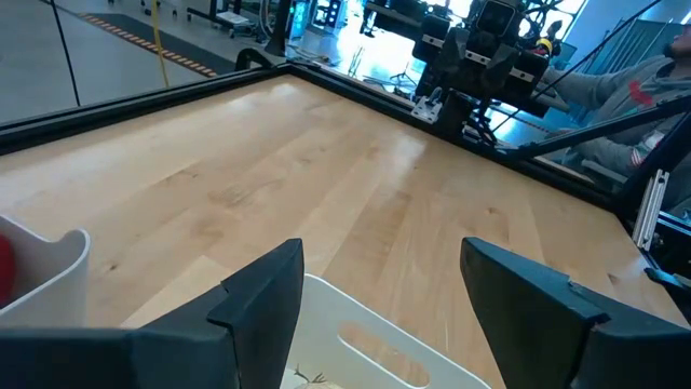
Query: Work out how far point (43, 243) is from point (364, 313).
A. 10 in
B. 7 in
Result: B
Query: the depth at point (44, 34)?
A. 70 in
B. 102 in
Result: B
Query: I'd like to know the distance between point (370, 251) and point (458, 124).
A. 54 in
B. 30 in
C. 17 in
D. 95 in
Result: C
